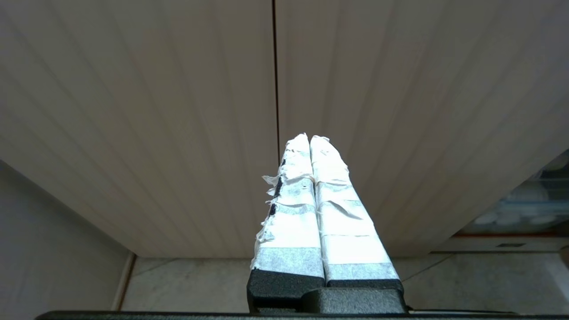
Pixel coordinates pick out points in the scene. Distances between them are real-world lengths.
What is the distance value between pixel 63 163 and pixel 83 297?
418 millimetres

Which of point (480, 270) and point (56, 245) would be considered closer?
point (56, 245)

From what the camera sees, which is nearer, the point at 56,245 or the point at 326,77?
the point at 326,77

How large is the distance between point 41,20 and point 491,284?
1.094m

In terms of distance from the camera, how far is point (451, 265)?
0.853 meters

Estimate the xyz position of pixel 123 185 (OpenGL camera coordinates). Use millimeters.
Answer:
(-271, -35, -483)

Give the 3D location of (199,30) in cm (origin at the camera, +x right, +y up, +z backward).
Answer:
(-7.5, 11.7, -25.1)

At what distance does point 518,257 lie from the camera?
870 millimetres

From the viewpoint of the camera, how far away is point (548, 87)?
306 mm

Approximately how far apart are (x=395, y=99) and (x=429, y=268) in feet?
2.338

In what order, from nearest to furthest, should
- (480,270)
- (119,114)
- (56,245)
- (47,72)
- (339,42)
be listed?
(339,42) → (47,72) → (119,114) → (56,245) → (480,270)

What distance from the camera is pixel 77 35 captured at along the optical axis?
25.5 centimetres

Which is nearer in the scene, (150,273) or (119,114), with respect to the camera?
(119,114)

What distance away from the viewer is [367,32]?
254 millimetres

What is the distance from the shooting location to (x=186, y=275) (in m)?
0.863

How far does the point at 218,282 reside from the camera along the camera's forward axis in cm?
84.9

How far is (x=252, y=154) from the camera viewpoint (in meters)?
0.405

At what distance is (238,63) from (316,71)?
7.7 cm

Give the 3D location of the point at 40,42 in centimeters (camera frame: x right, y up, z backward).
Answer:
(-22.3, 11.2, -26.1)

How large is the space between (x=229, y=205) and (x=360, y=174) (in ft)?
0.815

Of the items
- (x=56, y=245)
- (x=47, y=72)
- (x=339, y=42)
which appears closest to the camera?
(x=339, y=42)

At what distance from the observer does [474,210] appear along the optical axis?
0.567 m

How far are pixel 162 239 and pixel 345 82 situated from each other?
614 mm
